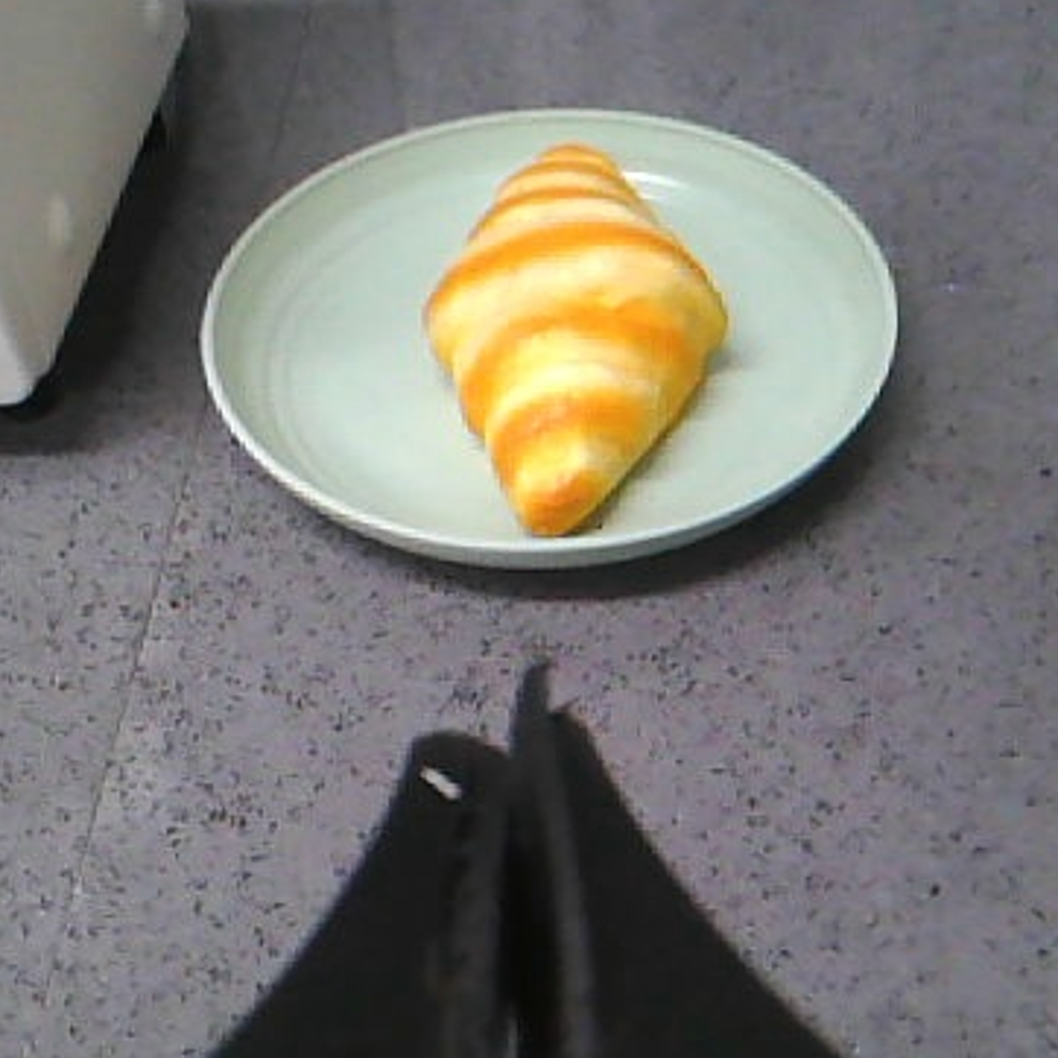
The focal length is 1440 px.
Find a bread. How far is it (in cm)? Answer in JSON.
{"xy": [574, 317], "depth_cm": 37.6}
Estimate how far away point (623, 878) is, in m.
0.088
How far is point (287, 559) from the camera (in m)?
0.383
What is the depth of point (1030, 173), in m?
0.483
